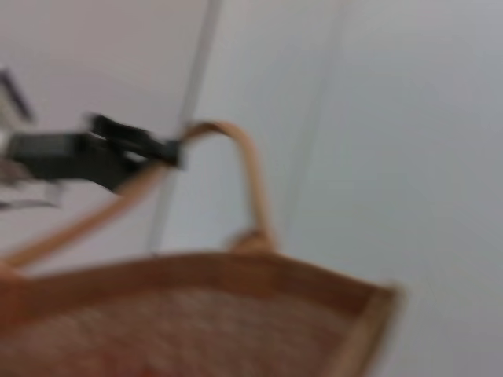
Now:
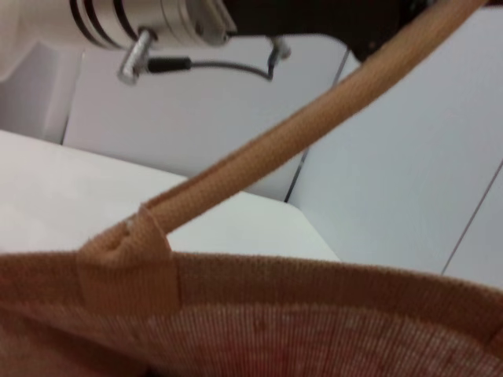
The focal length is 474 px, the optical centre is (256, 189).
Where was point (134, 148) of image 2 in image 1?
out of view
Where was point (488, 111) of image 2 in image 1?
[269, 179]
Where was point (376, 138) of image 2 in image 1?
[202, 212]
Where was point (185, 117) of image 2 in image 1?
[27, 222]
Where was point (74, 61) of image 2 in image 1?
out of view
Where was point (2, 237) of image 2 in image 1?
out of view
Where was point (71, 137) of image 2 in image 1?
out of view
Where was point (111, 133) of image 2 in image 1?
out of view
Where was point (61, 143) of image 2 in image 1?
out of view
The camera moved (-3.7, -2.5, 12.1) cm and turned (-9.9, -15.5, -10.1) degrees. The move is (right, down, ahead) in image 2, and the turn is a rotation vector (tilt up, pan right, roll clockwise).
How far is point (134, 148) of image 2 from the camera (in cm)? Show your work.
Same point in image 1: out of view, so can't triangulate
Depth ~ 78.1 cm
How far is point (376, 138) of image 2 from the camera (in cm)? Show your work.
Same point in image 1: (202, 212)
Lens distortion: small
Without the rotation = (202, 212) rotated by (9.9, 15.5, 10.1) degrees = (335, 131)
Disparity in x = 335 - 376 = -41 px
Pixels from centre = 335 - 256 = 79 px
Depth = (focal length * move right - pixels from centre * move ahead) / disparity = (474 * (-3.7) - 79 * 12.1) / (-41) = (-1753.8 - 955.9) / (-41) = -2709.7 / (-41) = 66.1 cm
